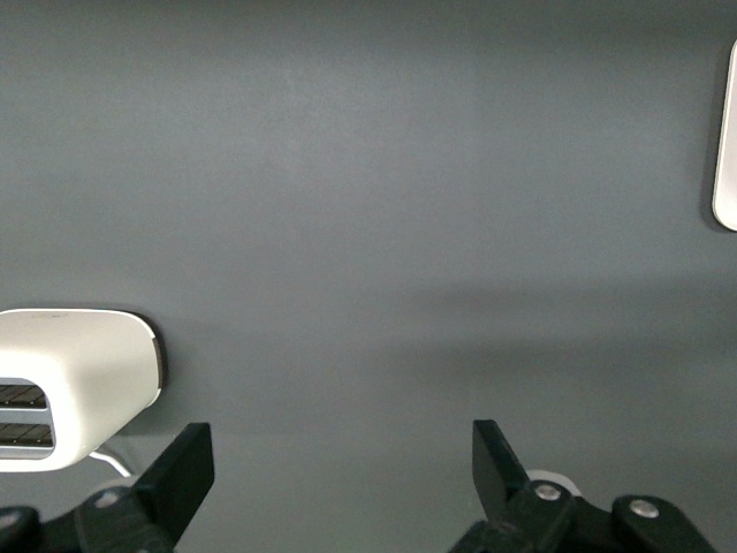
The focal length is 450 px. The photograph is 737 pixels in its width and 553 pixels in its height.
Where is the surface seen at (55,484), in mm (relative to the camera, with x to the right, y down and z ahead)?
(-457, 293, 640)

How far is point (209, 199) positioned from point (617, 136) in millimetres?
481

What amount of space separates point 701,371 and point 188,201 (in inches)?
26.21

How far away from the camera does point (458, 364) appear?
1.853 ft

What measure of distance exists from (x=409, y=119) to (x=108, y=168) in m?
0.370

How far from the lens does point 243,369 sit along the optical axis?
585 millimetres

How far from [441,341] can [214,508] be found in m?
0.405

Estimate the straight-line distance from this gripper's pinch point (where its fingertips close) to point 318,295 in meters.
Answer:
0.400

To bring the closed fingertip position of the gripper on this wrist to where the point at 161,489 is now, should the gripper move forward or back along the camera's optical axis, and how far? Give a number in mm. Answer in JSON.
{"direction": "back", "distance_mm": 49}

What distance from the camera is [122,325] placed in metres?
0.549

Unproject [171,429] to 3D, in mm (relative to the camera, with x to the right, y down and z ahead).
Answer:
(-277, 203, 610)

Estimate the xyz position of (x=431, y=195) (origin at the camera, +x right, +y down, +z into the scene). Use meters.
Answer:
(0.069, -0.101, 0.524)

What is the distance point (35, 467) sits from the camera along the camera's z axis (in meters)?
0.454

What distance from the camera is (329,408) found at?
588 mm

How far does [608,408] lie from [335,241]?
404 mm

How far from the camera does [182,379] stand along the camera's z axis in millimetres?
594

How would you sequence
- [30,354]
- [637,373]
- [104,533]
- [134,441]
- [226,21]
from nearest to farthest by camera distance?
1. [104,533]
2. [30,354]
3. [226,21]
4. [637,373]
5. [134,441]

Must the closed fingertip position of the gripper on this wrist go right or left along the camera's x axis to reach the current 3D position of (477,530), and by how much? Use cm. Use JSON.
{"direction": "right", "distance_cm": 3.1}

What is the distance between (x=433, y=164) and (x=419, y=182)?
2.6cm

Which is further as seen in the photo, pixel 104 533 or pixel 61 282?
pixel 61 282

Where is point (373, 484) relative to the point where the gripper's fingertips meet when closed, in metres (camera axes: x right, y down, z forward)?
(0.012, 0.215, 0.443)

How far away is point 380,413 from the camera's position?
585 mm

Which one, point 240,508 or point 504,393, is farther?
point 240,508

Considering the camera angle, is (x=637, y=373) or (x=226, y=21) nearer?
(x=226, y=21)

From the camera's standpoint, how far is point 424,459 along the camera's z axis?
594 millimetres

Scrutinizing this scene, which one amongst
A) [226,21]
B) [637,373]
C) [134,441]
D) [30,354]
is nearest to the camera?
[30,354]

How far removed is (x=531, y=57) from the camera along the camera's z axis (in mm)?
487
